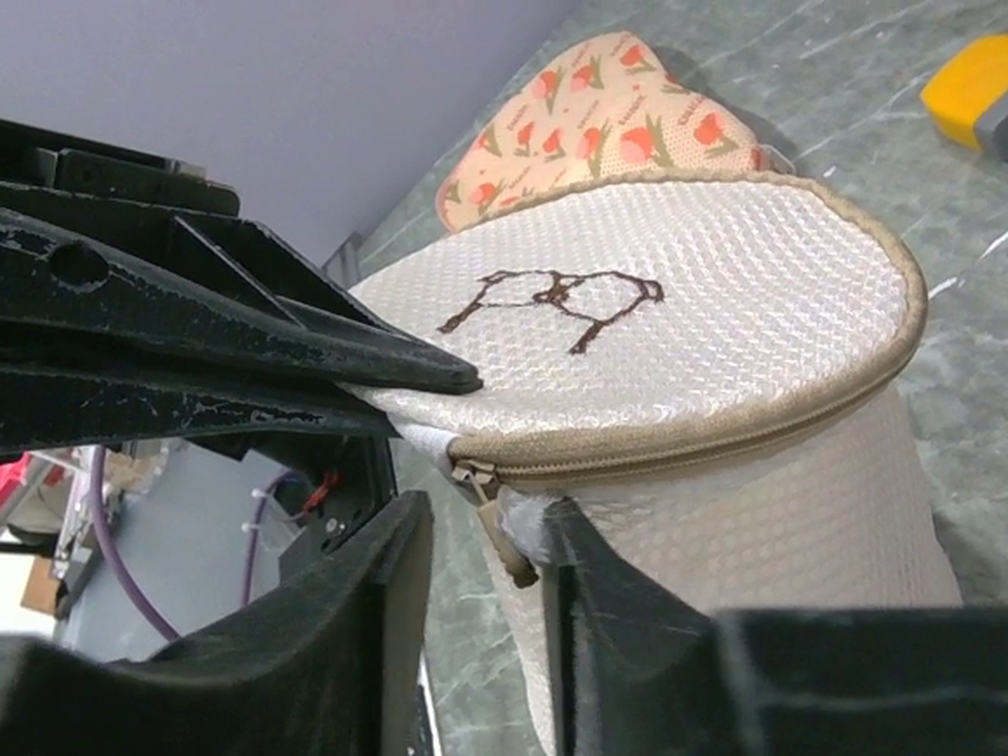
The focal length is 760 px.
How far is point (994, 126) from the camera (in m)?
0.30
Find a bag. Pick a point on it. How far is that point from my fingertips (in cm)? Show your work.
Where the fingertips would meet: pixel (485, 509), depth ≈ 14.9 cm
Bag: pixel (683, 312), depth ≈ 18.2 cm
Forward = object depth - fingertip depth = 18.2 - 14.9 = 3.3 cm
Right of the fingertips ≈ 4.6 cm
Down from the fingertips ≈ -4.3 cm
Distance = √(forward² + right² + down²) = √(3.3² + 4.6² + (-4.3)²) = 7.1 cm
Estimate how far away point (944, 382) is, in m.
0.29
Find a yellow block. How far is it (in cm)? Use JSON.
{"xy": [996, 60], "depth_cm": 31.4}
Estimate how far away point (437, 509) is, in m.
0.48
